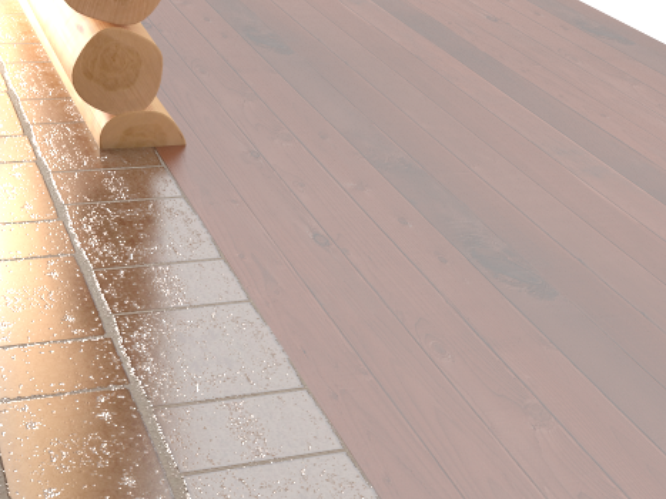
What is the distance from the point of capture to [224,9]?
6.85 metres

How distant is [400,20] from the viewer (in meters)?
6.90

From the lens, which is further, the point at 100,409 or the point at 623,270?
the point at 623,270

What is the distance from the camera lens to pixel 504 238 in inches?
169

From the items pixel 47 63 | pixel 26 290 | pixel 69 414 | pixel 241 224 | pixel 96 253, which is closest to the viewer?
pixel 69 414

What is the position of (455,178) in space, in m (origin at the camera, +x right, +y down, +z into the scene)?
(0.46, -0.27, 4.79)

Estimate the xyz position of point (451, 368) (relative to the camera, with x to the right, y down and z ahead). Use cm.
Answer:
(33, 33, 346)

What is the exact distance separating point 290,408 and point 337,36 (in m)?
3.62

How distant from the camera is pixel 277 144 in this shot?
499 cm

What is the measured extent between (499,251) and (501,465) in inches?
50.4

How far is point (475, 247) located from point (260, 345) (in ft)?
3.35

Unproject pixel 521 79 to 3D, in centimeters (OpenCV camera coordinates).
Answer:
(90, -81, 605)

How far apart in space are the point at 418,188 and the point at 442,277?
75 centimetres

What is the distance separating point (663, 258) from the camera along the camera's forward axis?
4.23 m

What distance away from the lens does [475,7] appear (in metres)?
7.29

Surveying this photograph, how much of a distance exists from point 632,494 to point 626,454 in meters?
0.17

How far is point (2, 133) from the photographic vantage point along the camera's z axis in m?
4.90

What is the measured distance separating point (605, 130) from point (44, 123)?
2.33 m

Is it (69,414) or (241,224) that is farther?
(241,224)

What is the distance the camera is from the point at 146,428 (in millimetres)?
3094

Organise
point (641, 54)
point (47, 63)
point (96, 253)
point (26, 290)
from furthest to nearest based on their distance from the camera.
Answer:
point (641, 54) > point (47, 63) > point (96, 253) > point (26, 290)

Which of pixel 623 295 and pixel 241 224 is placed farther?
pixel 241 224

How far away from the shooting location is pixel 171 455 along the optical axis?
118 inches
